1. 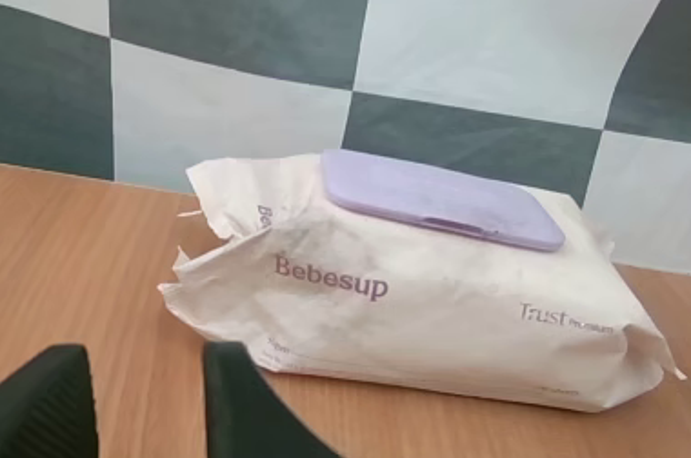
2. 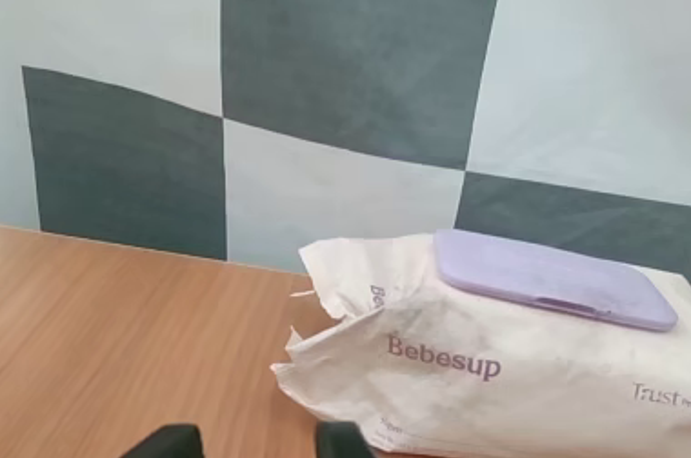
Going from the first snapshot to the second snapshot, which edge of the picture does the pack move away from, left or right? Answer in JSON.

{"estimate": "left"}

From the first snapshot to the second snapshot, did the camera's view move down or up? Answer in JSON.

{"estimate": "up"}

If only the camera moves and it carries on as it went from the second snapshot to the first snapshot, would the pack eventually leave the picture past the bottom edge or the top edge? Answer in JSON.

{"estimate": "the top edge"}

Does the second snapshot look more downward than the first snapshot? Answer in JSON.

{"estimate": "no"}

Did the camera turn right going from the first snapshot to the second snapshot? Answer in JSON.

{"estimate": "no"}

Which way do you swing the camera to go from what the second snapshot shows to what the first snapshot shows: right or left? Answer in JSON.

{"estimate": "right"}

